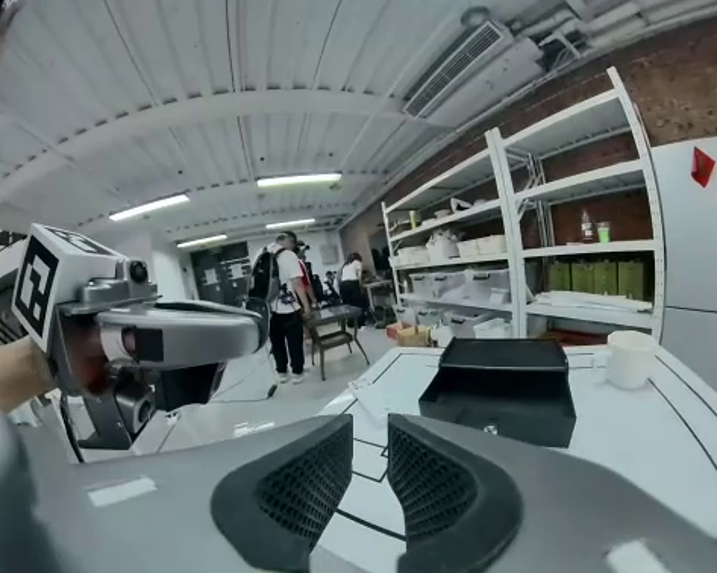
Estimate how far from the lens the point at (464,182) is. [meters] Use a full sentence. The depth of the point at (464,182) is 2.376 m.
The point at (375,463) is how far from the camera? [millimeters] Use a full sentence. The depth of the point at (375,463) is 297 mm.
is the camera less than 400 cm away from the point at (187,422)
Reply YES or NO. YES
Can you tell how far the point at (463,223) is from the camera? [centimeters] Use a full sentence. In this image, the depth of the point at (463,223) is roughly 256.1 cm.
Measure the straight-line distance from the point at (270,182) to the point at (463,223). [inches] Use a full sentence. Going straight from the point at (270,182) to the point at (463,223) covers 106.8 in.
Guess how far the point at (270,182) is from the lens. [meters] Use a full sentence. The range from the camera to the point at (270,182) is 3.125 m.
